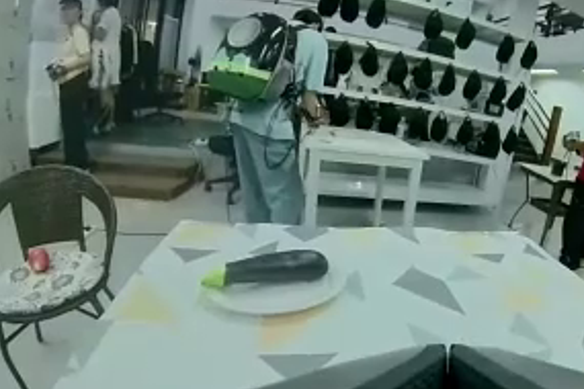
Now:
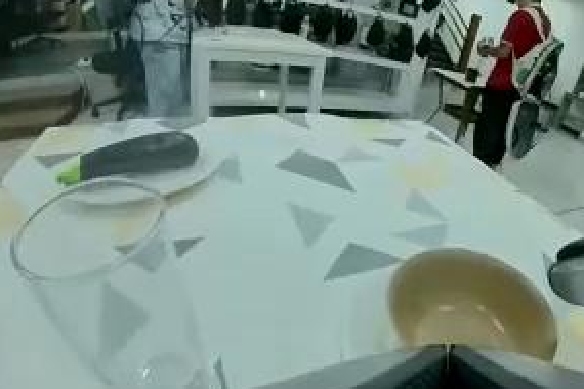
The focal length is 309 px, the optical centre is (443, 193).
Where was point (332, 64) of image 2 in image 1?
[428, 165]
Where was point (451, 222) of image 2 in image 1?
[554, 346]
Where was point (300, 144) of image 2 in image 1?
[412, 260]
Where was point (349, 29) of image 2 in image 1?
[441, 129]
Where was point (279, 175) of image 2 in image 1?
[397, 293]
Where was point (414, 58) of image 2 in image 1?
[501, 153]
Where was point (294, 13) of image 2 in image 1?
[391, 115]
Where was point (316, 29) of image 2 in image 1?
[411, 128]
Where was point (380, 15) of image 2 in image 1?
[468, 115]
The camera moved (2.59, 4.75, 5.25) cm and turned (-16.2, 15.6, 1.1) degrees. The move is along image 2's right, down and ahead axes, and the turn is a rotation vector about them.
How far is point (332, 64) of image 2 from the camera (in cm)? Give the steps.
In image 1: (428, 165)
Lens distortion: too large to triangulate
Depth by eye ≈ 286.2 cm
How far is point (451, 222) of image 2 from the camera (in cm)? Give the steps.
In image 1: (554, 346)
Lens distortion: too large to triangulate
Depth by eye ≈ 38.0 cm
